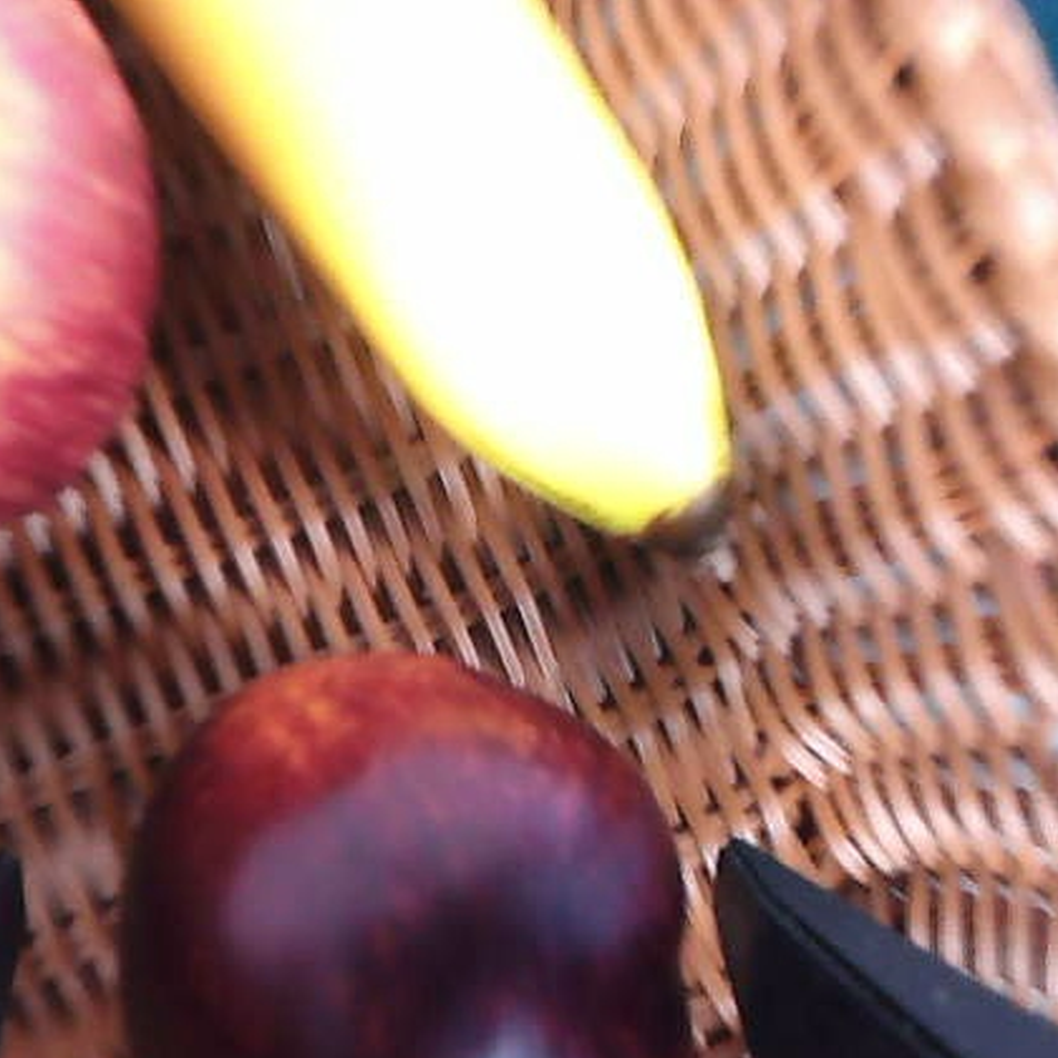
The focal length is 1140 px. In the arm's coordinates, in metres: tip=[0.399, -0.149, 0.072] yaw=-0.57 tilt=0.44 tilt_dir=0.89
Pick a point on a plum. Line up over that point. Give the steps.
Plum: at (406, 930)
Spot straight below the gripper: (383, 878)
Error right in the picture: about 0.001 m
Error up in the picture: about -0.002 m
Picture right, in the arm's axes = (cos(yaw), sin(yaw)) = (cos(-0.57), sin(-0.57)) = (0.842, -0.540)
Picture up, in the arm's axes = (-sin(yaw), cos(yaw)) = (0.540, 0.842)
Move = error right * picture right + error up * picture up = 0.001 * (0.842, -0.540) + (-0.002) * (0.540, 0.842) = (0.000, -0.002) m
New position = tip + move = (0.399, -0.149) + (0.000, -0.002) = (0.399, -0.151) m
Length of the move = sqrt(0.000^2 + (-0.002)^2) = 0.002 m
Lined up already (within 0.02 m)? 0.002 < 0.02, so yes
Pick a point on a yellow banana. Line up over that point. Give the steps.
Yellow banana: at (459, 250)
Spot straight below the gripper: (383, 878)
Error right in the picture: about 0.008 m
Error up in the picture: about 0.066 m
Picture right, in the arm's axes = (cos(yaw), sin(yaw)) = (cos(-0.57), sin(-0.57)) = (0.842, -0.540)
Picture up, in the arm's axes = (-sin(yaw), cos(yaw)) = (0.540, 0.842)
Move = error right * picture right + error up * picture up = 0.008 * (0.842, -0.540) + 0.066 * (0.540, 0.842) = (0.042, 0.051) m
New position = tip + move = (0.399, -0.149) + (0.042, 0.051) = (0.441, -0.098) m
Length of the move = sqrt(0.042^2 + 0.051^2) = 0.066 m
Lined up already (within 0.02 m)? 0.066 >= 0.02, so no
